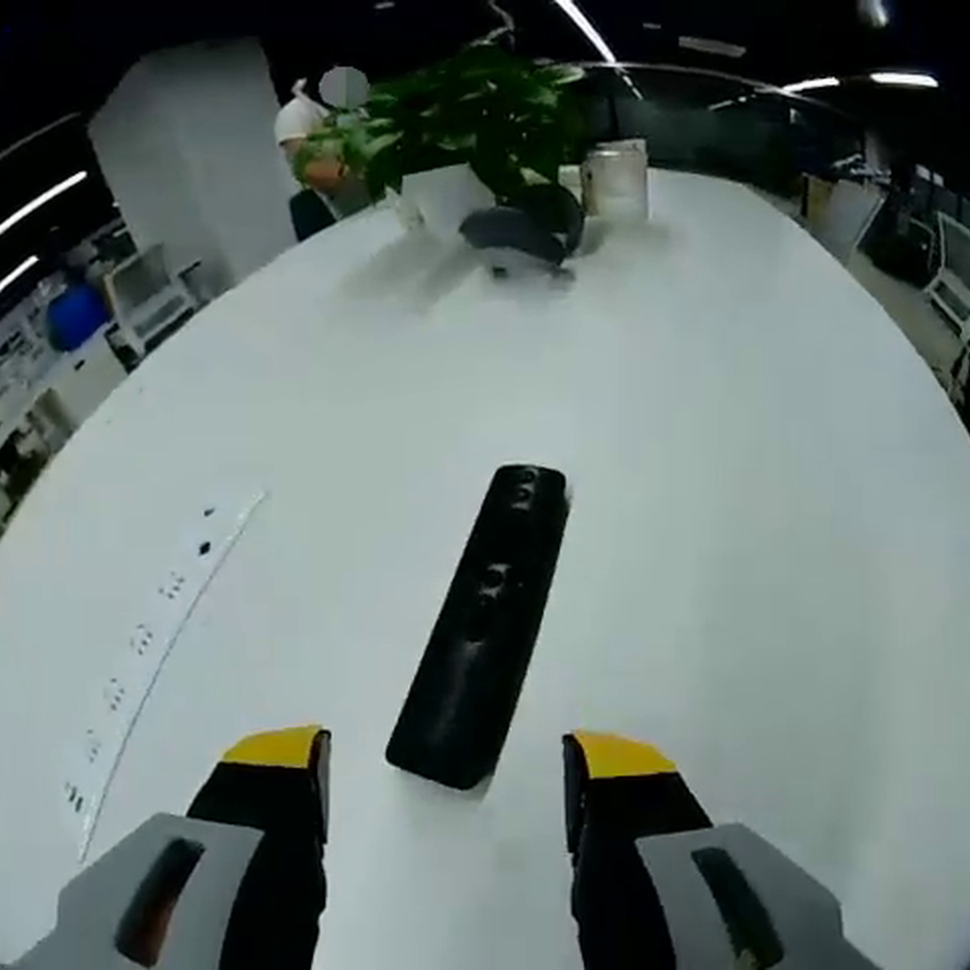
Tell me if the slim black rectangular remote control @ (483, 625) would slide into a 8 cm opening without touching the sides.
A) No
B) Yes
B) Yes
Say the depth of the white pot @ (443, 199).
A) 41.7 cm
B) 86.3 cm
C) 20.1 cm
A) 41.7 cm
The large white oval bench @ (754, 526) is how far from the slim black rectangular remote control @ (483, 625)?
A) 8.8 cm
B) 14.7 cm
B) 14.7 cm
